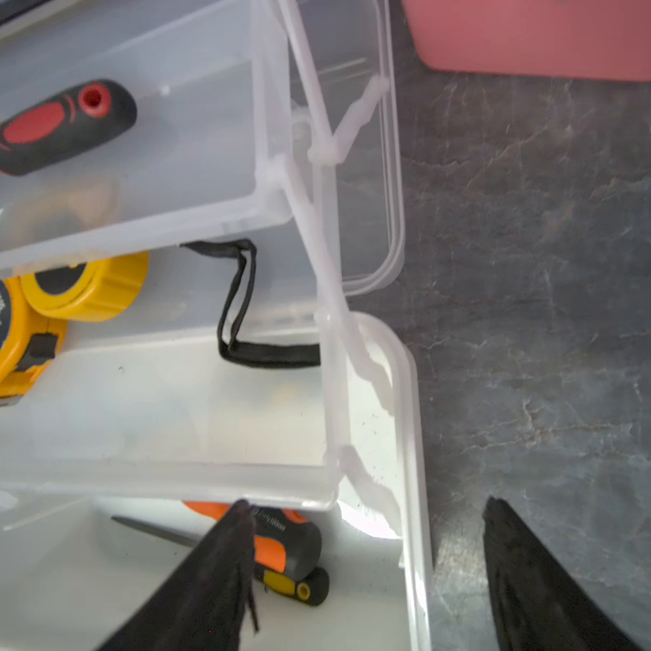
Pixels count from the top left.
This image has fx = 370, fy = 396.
you're the gripper. is the red-black ratchet handle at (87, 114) less than 7.2 centimetres from your fingertips?
no
Determine the displacement, expressed in the gripper frame, that brings the fingertips to the orange-handled screwdriver at (289, 546). Roughly is fine.
4 centimetres left; 11 centimetres down; 7 centimetres forward
